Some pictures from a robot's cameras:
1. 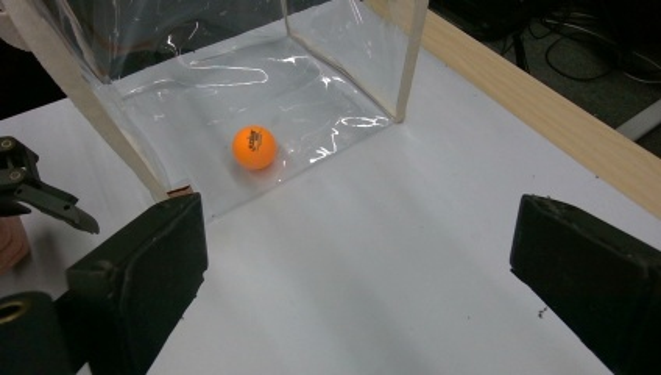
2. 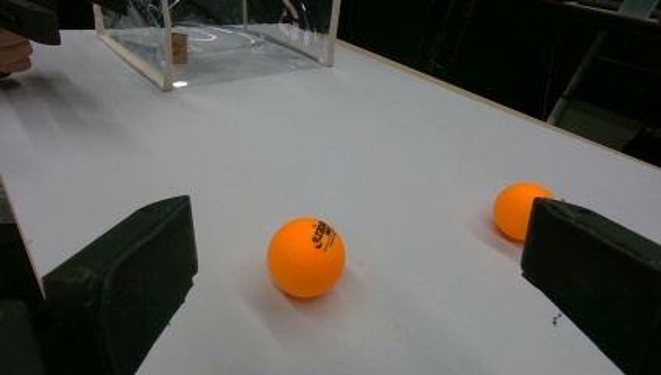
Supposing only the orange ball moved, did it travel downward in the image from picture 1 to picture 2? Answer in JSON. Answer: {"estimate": "yes"}
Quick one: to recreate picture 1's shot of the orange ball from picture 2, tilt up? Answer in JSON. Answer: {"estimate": "no"}
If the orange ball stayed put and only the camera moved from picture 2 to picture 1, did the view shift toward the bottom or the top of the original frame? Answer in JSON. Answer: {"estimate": "the bottom"}
